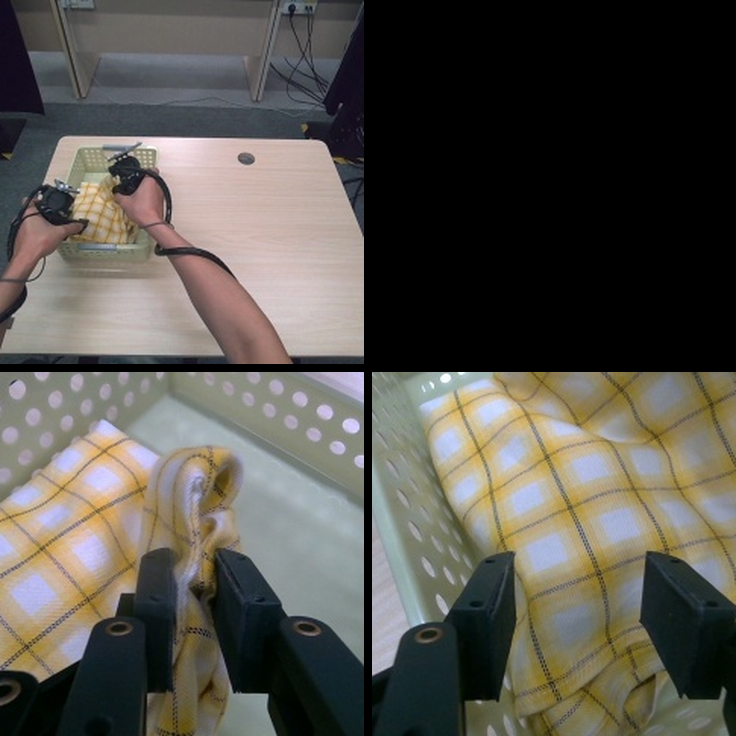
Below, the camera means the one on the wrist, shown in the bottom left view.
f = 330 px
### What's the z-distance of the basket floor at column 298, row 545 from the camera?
The camera is 18.7 centimeters from the basket floor at column 298, row 545.

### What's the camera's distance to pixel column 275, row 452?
Roughly 21.0 centimeters from the viewpoint.

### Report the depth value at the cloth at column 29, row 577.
The cloth at column 29, row 577 sits about 12.9 centimeters away.

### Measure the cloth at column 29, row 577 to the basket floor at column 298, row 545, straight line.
Estimated: 13.9 centimeters.

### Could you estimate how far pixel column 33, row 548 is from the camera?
Its depth is about 13.6 centimeters.

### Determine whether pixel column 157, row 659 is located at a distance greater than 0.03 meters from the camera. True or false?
True.

